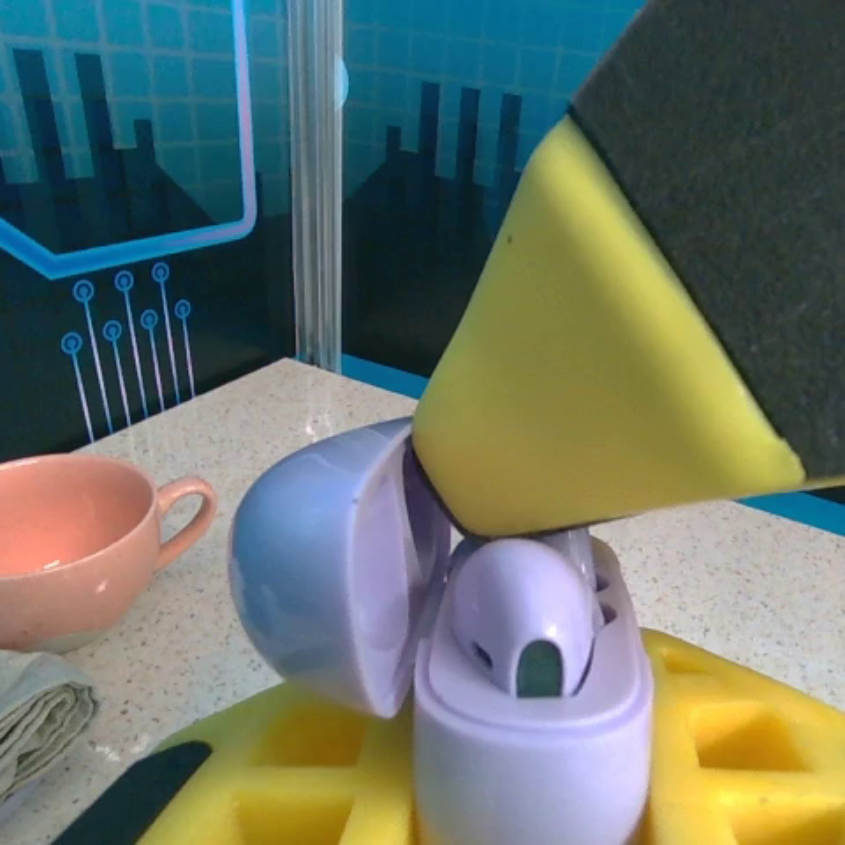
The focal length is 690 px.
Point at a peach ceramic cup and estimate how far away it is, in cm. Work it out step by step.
Location: (60, 546)
Edges: (87, 455), (87, 641)
Span in pixels = 641 − 455 = 186 px
True span ≈ 11.3 cm
Distance from the camera = focal length × true span ÷ span in pixels = 690 × 11.3 ÷ 186 = 41.9 cm
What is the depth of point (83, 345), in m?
0.56
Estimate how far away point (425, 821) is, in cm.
5.3
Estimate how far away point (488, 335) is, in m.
0.06
